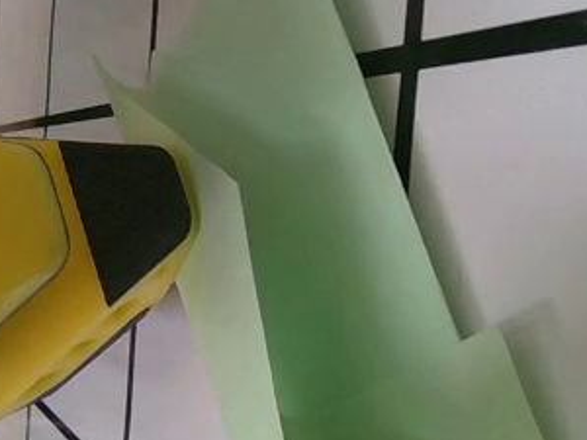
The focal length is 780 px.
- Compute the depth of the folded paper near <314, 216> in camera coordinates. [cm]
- approximately 12 cm
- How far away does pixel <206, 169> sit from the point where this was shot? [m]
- approximately 0.13 m
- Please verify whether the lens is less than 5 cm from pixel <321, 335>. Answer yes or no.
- no
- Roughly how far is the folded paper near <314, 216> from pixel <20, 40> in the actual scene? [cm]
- approximately 24 cm
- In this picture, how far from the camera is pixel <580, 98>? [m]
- approximately 0.09 m
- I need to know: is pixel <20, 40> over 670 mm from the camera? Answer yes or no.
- no
